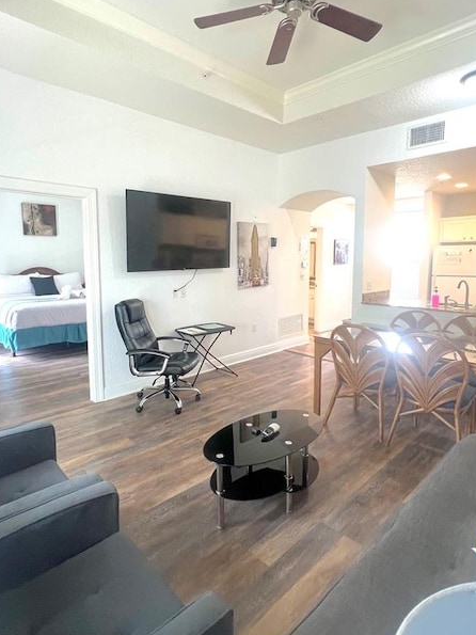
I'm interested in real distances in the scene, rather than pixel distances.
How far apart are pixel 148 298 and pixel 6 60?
7.94ft

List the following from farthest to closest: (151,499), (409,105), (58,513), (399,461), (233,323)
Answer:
(233,323) > (409,105) > (399,461) > (151,499) > (58,513)

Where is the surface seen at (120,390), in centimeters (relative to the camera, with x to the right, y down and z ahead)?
(-127, 76, 405)

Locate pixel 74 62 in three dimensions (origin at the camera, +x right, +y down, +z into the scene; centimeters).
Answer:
(-127, -198, 277)

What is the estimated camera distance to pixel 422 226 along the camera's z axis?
232 inches

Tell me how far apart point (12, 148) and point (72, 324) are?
3.07 metres

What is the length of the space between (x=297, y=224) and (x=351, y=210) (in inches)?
92.8

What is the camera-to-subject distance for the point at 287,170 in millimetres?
5273

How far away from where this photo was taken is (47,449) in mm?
1959

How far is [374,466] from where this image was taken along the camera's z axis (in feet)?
8.97

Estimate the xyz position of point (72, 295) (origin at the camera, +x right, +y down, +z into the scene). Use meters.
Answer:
(-2.88, -0.41, 6.43)

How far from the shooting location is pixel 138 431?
3244mm

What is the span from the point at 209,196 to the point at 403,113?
7.47 feet

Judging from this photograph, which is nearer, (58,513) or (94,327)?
(58,513)

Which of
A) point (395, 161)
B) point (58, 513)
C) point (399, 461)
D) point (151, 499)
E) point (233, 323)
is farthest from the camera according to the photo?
point (233, 323)

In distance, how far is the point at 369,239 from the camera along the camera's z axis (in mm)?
4570

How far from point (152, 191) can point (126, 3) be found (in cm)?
168

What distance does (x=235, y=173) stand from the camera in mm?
4800

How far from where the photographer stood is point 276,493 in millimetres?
2312

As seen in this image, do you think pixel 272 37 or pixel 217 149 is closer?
pixel 272 37

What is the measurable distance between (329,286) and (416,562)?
6.47 metres

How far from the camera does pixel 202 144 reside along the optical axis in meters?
4.38

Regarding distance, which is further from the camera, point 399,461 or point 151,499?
point 399,461
